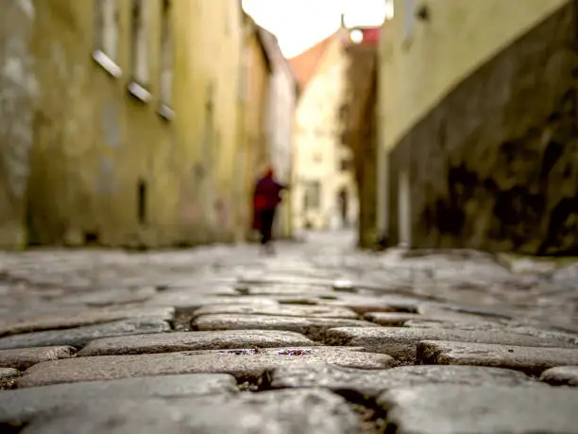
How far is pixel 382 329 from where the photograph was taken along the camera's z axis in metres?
2.21

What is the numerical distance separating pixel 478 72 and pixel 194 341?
561 centimetres

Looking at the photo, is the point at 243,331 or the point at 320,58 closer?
the point at 243,331

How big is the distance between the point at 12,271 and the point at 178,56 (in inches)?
291

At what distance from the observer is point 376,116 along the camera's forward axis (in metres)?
17.3

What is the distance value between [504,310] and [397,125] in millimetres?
9739

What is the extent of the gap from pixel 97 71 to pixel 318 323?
220 inches

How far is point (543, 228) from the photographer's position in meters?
5.29

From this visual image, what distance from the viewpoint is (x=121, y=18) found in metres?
8.15

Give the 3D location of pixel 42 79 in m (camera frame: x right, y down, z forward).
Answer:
(-2.10, -1.17, 6.12)

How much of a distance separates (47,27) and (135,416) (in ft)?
19.0

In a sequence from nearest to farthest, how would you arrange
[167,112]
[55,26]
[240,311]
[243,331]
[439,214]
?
1. [243,331]
2. [240,311]
3. [55,26]
4. [439,214]
5. [167,112]

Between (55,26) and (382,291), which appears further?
(55,26)

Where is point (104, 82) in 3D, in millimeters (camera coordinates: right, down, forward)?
(-1923, -1397, 7473)

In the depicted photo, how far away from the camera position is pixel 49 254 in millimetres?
5863

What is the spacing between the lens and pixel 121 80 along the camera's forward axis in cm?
812

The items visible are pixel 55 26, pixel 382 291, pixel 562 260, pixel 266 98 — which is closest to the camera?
pixel 382 291

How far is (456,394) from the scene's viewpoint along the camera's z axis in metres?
1.24

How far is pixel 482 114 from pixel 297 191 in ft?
130

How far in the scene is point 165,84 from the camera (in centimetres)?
1059

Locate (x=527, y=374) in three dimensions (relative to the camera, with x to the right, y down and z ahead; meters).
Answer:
(0.52, 0.34, 1.55)

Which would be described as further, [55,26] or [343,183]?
[343,183]

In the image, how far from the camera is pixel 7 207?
18.4 ft
